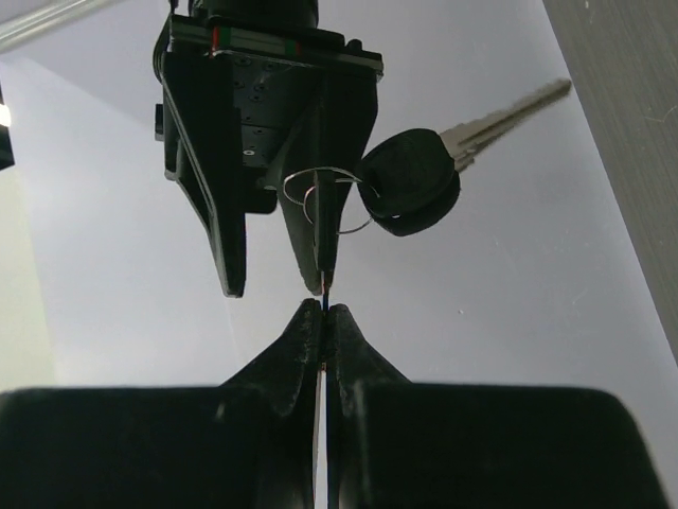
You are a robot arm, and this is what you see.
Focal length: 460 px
What depth would a depth sensor at the camera report for the spot at <1, 266> in millimetres? -> 898 millimetres
the spot at <346, 153> or the spot at <126, 112> nearer to camera -> the spot at <346, 153>
Kindly provide the distance between the spot at <75, 156> and the spot at <1, 266>. (in millimetres) -> 302 millimetres
Give me the depth of the spot at <478, 244>. (in millimetres) -> 658 millimetres
Can you tell how far the spot at <626, 375> is from the camera in millimetres? -> 607 millimetres
Depth of the spot at <75, 156> from the viewer in millimetres? -> 808 millimetres
